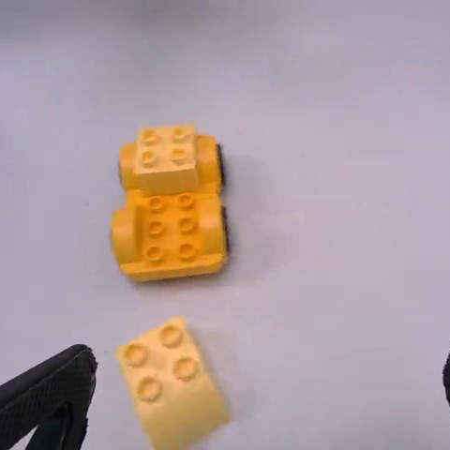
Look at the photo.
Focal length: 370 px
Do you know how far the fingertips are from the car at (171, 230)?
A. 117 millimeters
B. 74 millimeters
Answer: A
